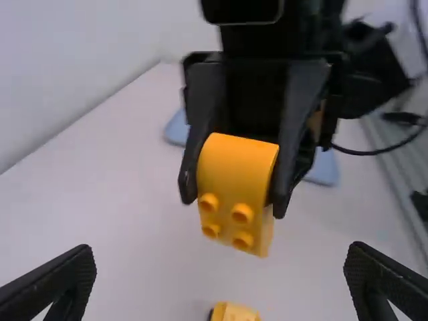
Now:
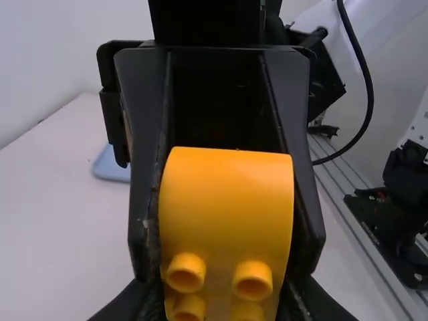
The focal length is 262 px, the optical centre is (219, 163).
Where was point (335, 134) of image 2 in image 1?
[415, 123]
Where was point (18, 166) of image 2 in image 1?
[105, 124]
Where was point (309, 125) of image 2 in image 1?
[387, 111]
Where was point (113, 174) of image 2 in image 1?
[179, 140]
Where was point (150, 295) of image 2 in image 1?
on the gripper
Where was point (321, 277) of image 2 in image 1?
hidden
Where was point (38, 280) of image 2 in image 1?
[114, 218]
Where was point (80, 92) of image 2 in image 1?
[158, 61]
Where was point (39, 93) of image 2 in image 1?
[125, 61]
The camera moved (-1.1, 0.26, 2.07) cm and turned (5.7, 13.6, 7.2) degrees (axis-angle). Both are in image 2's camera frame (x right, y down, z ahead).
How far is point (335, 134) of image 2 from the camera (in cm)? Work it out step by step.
Same point in image 1: (415, 123)
Lens distortion: small
Without the rotation = (415, 123) rotated by (-5.7, -13.6, -7.2) degrees = (326, 135)
Shift in x = 326 - 335 = -9 px, too small to triangulate
Depth: about 82.8 cm
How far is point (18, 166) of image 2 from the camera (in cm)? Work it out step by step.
Same point in image 1: (105, 124)
Lens distortion: small
Without the rotation = (105, 124) rotated by (-5.7, -13.6, -7.2) degrees = (19, 167)
Shift in x = 19 - 18 = 1 px, too small to triangulate
Depth: about 46.9 cm
